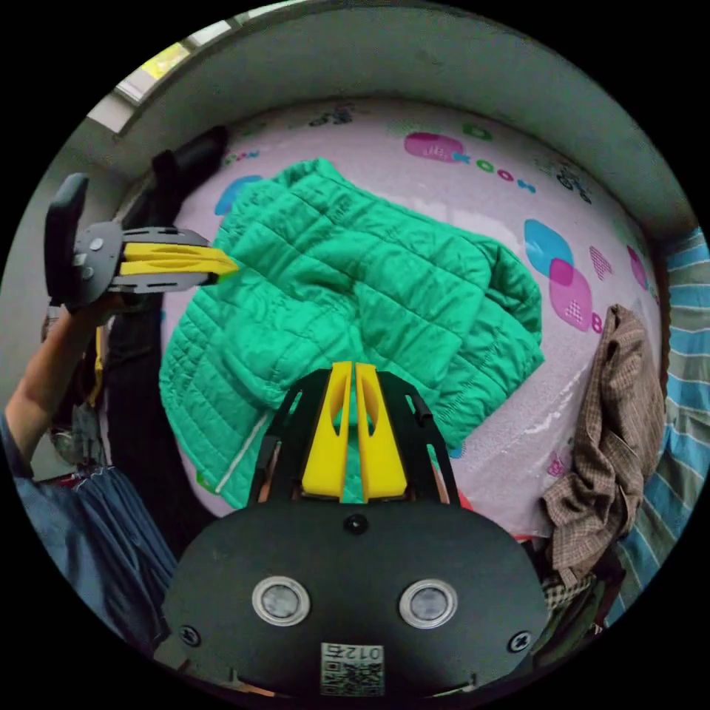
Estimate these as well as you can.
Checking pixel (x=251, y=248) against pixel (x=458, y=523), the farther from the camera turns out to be pixel (x=251, y=248).
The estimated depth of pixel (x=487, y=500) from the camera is 0.205 metres.
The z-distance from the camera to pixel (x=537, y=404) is 0.200 metres.
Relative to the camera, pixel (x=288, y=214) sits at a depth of 0.204 metres.
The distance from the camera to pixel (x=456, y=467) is 0.219 metres.
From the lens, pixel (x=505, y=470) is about 0.204 metres away.
